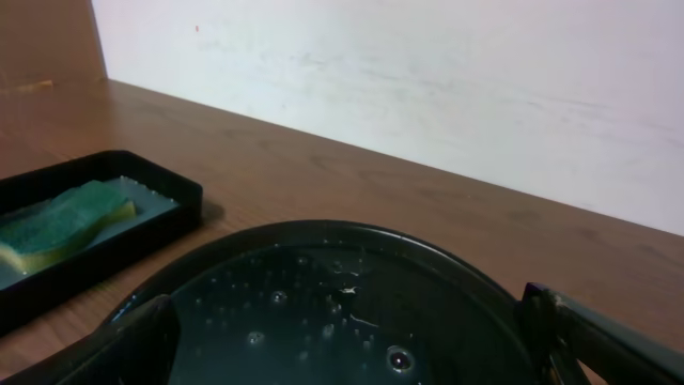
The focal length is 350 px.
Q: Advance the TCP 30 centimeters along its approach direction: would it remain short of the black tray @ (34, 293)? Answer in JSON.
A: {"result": false}
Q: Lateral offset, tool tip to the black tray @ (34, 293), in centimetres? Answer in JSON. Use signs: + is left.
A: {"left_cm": 23.7}
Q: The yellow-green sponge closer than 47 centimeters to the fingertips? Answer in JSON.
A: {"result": true}
